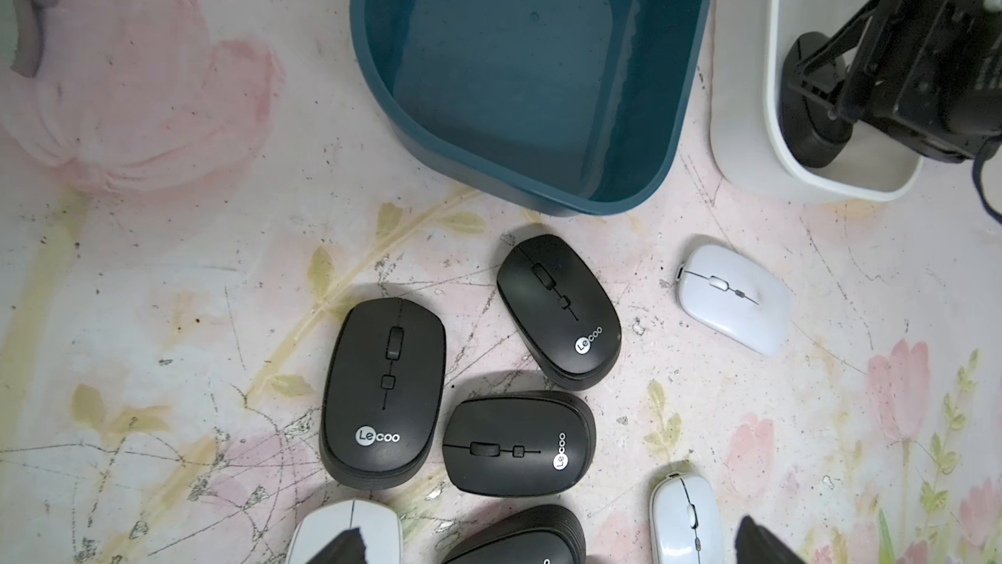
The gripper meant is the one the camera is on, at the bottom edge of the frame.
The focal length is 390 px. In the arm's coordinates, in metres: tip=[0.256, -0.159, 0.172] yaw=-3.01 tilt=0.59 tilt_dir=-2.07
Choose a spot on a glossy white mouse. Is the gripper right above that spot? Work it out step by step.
Glossy white mouse: at (730, 293)
Where the gripper would land: (462, 422)
Gap right in the image: about 0.192 m
Gap up in the image: about 0.073 m
Image right, in the arm's axes = (cos(yaw), sin(yaw)) = (cos(-3.01), sin(-3.01)) = (-0.991, -0.131)
Image up, in the arm's axes = (-sin(yaw), cos(yaw)) = (0.131, -0.991)
Move = gap right * image right + gap up * image up = 0.192 * (-0.991, -0.131) + 0.073 * (0.131, -0.991) = (-0.181, -0.097) m
Goal = tip + move = (0.256, -0.159) + (-0.181, -0.097) = (0.075, -0.256) m
Length of the move = sqrt((-0.181)^2 + (-0.097)^2) = 0.205 m
Lined up (within 0.02 m)? 0.205 >= 0.02, so no
